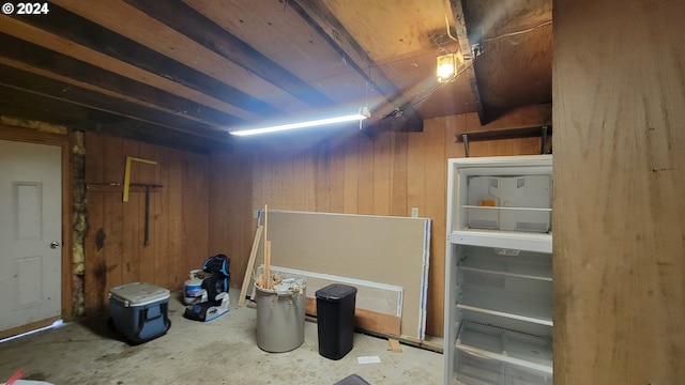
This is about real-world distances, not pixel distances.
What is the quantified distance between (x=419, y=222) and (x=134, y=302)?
9.53 ft

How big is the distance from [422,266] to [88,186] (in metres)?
3.92

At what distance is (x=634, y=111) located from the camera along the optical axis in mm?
539

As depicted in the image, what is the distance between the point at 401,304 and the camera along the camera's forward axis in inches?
119

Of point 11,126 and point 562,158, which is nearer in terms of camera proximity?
point 562,158

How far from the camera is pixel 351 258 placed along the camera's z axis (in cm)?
335

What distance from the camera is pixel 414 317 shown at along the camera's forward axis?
2936mm

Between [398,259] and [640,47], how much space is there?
8.96 feet

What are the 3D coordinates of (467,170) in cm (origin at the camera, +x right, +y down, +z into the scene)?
(103, -18, 238)

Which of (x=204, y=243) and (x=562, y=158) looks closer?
(x=562, y=158)

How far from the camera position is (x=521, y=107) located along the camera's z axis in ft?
8.68

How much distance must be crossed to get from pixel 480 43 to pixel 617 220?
130 centimetres

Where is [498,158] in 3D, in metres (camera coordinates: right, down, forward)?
(1.09, -0.24, 2.02)

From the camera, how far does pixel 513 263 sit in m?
2.49

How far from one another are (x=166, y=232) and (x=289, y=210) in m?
1.91

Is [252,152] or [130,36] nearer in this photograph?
[130,36]

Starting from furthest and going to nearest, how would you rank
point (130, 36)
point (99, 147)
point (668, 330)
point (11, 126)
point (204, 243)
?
point (204, 243)
point (99, 147)
point (11, 126)
point (130, 36)
point (668, 330)

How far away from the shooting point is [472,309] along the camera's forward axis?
222cm

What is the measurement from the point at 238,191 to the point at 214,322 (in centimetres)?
189

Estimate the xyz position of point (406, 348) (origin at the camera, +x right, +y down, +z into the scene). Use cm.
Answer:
(62, 153, 283)

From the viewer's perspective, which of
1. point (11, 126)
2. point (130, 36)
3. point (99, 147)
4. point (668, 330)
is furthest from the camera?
point (99, 147)

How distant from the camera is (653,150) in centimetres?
52

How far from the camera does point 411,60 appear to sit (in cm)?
190
